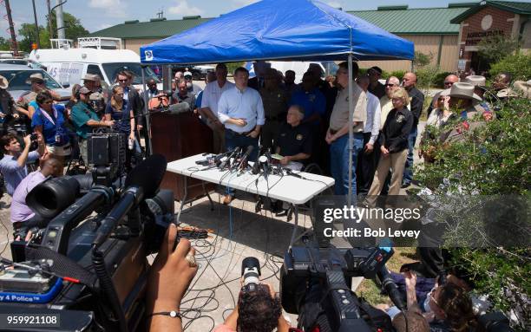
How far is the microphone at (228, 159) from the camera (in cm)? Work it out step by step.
Edge pixels: (219, 158), (240, 158)
Physical size parallel to the image plane ~ 25.7 cm
Size in pixels = 240 - 219 = 21 px
Focal length ~ 360 px
Depth = focal length * physical size / size in pixels = 360 * 25.7 / 21 = 440.6 cm
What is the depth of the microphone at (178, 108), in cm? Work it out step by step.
Edge pixels: (166, 110), (190, 105)
Physical size parallel to the image plane ~ 22.9 cm
Size in pixels = sqrt((190 - 166)**2 + (110 - 105)**2) = 25 px
Depth = focal length * physical size / size in pixels = 360 * 22.9 / 25 = 329.8 cm
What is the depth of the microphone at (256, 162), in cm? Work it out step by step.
Edge pixels: (262, 147), (253, 174)
Physical size parallel to the image plane ~ 33.8 cm
Size in pixels = sqrt((262 - 253)**2 + (174 - 147)**2) = 28 px
Depth = focal length * physical size / size in pixels = 360 * 33.8 / 28 = 434.6 cm
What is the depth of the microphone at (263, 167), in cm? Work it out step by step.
Edge pixels: (263, 154), (266, 177)
Physical size parallel to the image plane ~ 27.2 cm
Size in pixels = sqrt((266 - 263)**2 + (177 - 154)**2) = 23 px
Depth = focal length * physical size / size in pixels = 360 * 27.2 / 23 = 425.7 cm
